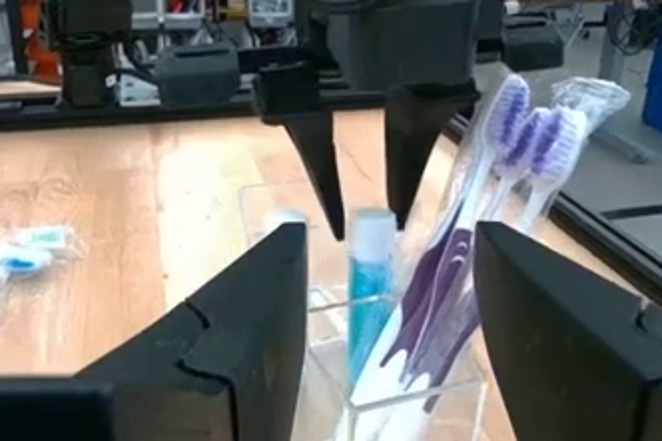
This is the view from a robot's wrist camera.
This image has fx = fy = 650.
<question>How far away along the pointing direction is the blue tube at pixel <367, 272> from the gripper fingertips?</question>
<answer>Roughly 6.0 in.</answer>
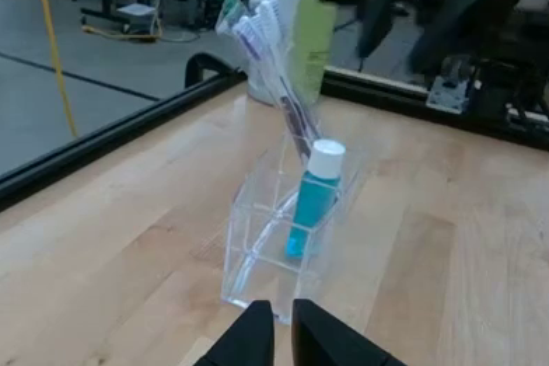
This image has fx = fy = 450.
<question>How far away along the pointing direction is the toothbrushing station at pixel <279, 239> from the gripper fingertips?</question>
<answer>Roughly 10.4 in.</answer>
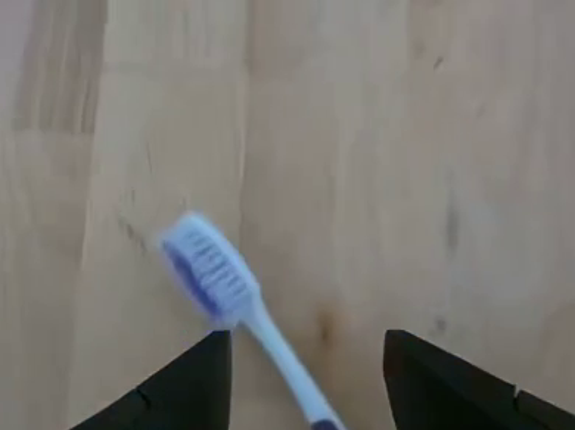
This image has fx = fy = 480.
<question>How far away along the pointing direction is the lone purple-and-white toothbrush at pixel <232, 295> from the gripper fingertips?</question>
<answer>Roughly 1.1 in.</answer>
